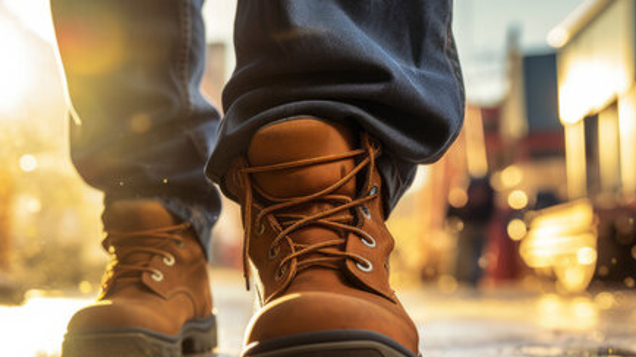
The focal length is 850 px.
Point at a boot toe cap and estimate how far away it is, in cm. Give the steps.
Pixel: (331, 318)
Edge pixels: (255, 316), (411, 321)
Size in pixels = sqrt((411 - 255)^2 + (321 - 316)^2) = 156 px
Physical size: about 9.5 cm
Depth = focal length * physical size / size in pixels = 850 * 9.5 / 156 = 51.8 cm
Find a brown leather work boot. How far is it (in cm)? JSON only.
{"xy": [320, 278], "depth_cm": 56.9}
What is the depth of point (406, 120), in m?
0.63
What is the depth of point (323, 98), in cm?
59.7
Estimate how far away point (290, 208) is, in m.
0.60
